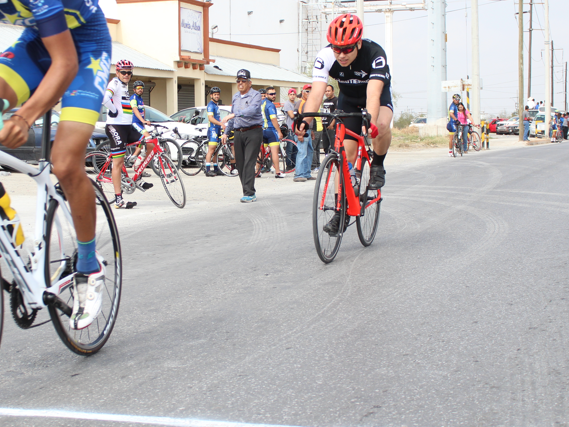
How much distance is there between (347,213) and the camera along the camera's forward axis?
22.8 ft

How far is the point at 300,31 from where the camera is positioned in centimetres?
6798

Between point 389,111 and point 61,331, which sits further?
point 389,111

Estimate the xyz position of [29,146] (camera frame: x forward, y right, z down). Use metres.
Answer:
(16.88, -5.59, -1.47)

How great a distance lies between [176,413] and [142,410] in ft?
0.49

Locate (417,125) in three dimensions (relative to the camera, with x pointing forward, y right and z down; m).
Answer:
(49.13, 8.16, -5.43)

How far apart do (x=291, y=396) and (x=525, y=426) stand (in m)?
0.94

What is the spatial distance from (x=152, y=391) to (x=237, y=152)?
928 centimetres

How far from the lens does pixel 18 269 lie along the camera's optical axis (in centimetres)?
330

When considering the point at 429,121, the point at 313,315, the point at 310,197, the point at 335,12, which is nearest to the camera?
the point at 313,315

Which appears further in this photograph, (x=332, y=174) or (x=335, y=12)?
(x=335, y=12)

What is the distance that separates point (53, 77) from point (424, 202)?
8.54m

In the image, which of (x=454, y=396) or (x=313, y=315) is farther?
(x=313, y=315)

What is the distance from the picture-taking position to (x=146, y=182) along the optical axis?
38.5ft

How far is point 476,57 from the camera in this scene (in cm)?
3782

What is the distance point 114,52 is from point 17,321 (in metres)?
27.2

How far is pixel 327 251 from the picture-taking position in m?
6.65

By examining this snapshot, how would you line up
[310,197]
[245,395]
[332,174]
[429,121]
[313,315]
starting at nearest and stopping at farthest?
1. [245,395]
2. [313,315]
3. [332,174]
4. [310,197]
5. [429,121]

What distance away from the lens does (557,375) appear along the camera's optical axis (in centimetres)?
375

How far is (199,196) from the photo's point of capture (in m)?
13.3

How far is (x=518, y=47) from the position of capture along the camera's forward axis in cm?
5041

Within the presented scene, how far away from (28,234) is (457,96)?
78.5ft

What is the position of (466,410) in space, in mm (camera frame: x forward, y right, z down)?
(3300, 735, 798)
